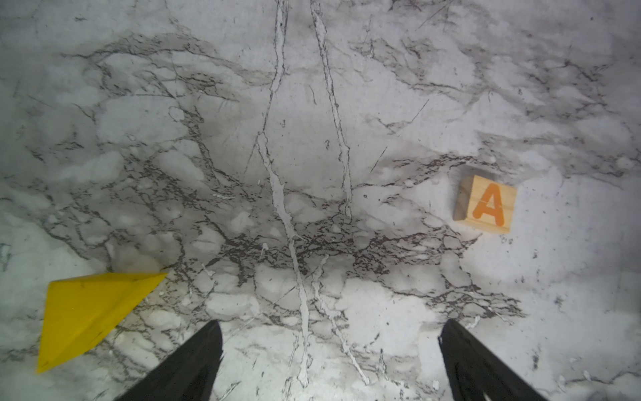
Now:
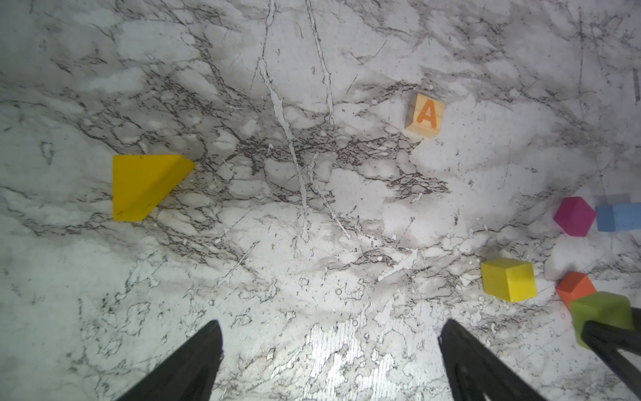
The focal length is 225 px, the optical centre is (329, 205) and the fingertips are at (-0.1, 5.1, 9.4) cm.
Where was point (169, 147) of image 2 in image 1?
[139, 249]
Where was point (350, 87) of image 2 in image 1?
[376, 164]
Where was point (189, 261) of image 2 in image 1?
out of view
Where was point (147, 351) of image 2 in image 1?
out of view
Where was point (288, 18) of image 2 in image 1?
[298, 81]
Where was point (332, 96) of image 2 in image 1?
[350, 177]
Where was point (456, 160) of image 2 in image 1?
[534, 266]
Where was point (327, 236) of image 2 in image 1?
[335, 379]
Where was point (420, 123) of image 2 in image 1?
[479, 218]
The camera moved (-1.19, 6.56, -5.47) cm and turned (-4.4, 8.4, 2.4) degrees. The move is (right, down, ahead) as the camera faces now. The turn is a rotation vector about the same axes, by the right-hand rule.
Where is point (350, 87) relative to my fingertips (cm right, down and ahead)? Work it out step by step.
Match in image 1: (376, 164)
Lens distortion: small, but non-square pixels can throw off triangulation
Depth ≈ 21.6 cm
Right of the camera ≈ 2.0 cm
Down from the camera ≈ -10.7 cm
Offset = (right, down, depth) − fingertips = (2.0, -10.7, 21.6) − (-0.1, 5.1, 9.4) = (2.1, -15.8, 12.2) cm
Between the fingers? no
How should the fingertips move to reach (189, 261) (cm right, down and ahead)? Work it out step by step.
Match in image 1: out of view, so can't triangulate
Depth ≈ 18.0 cm
Right of the camera ≈ -11.3 cm
Down from the camera ≈ 4.2 cm
Offset = (right, down, depth) − fingertips = (-11.3, 4.2, 18.0) − (-0.1, 5.1, 9.4) = (-11.2, -0.9, 8.6) cm
Between the fingers? no
